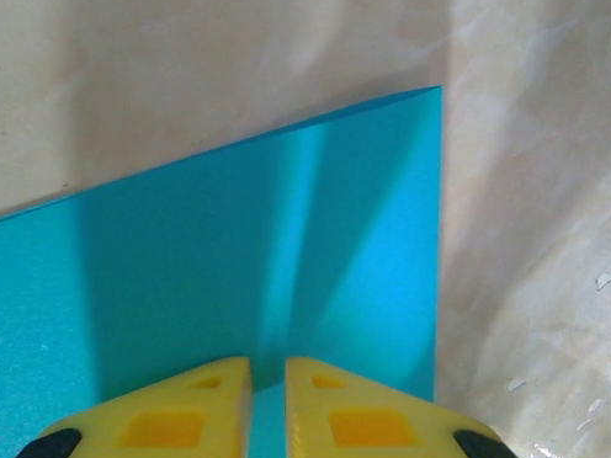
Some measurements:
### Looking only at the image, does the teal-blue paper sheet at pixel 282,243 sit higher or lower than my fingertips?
higher

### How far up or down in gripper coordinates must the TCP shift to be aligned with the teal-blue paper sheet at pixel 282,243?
up by 2.7 cm

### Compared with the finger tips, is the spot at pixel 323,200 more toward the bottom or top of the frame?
top

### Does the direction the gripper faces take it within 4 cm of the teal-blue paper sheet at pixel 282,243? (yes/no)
yes

